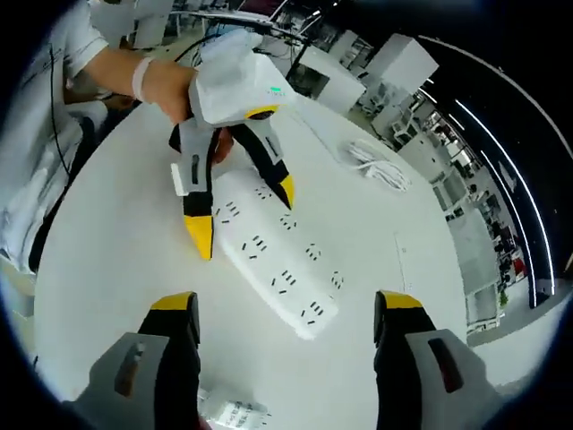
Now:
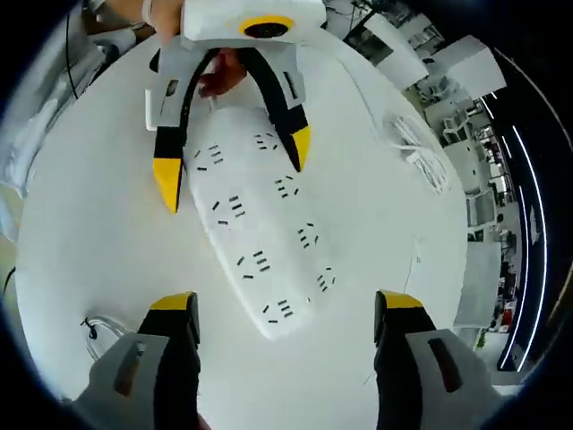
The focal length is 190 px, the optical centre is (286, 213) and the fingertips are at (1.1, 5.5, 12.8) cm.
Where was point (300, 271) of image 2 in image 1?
[317, 278]
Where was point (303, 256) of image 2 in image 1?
[315, 267]
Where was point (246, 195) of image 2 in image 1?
[263, 234]
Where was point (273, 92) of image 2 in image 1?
[260, 154]
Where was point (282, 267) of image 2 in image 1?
[303, 278]
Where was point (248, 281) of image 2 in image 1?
[283, 295]
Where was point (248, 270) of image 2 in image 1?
[281, 287]
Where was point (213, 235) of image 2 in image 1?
[247, 267]
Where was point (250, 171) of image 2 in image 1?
[261, 216]
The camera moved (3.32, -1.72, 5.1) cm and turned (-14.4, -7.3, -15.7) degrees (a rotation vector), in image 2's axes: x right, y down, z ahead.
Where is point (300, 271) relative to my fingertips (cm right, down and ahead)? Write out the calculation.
In image 1: (317, 278)
Lens distortion: small
Without the rotation = (317, 278) rotated by (14.4, 7.3, 15.7) degrees = (328, 238)
Parallax in y = 238 − 271 = -33 px
Pixels from centre = 238 − 213 = 25 px
Depth = (focal length × move down − pixels from centre × move ahead) / parallax = (190 × (-1.72) − 25 × 5.1) / (-33) = (-326.8 − 127.5) / (-33) = -454.3 / (-33) = 13.8 cm
Right of the camera ≈ 1.1 cm
Down from the camera ≈ 4.4 cm
From the fingertips = (right, down, depth) − fingertips = (1.1, 4.4, 13.8) − (1.1, 5.5, 12.8) = (0.0, -1.1, 1.0) cm
Would closing now pinch that exact spot? maybe
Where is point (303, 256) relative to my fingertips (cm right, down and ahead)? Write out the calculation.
In image 1: (315, 267)
Lens distortion: small
Without the rotation = (315, 267) rotated by (14.4, 7.3, 15.7) degrees = (329, 228)
Parallax in y = 228 − 256 = -28 px
Pixels from centre = 228 − 213 = 15 px
Depth = (focal length × move down − pixels from centre × move ahead) / parallax = (190 × (-1.72) − 15 × 5.1) / (-28) = (-326.8 − 76.5) / (-28) = -403.3 / (-28) = 14.4 cm
Right of the camera = (x − centre x) × depth / focal length = (303 − 286) × 14.4 / 190 = 1.3 cm
Down from the camera = (y − centre y) × depth / focal length = (256 − 213) × 14.4 / 190 = 3.3 cm
From the fingertips = (right, down, depth) − fingertips = (1.3, 3.3, 14.4) − (1.1, 5.5, 12.8) = (0.2, -2.2, 1.6) cm
Would closing now pinch that exact spot? no
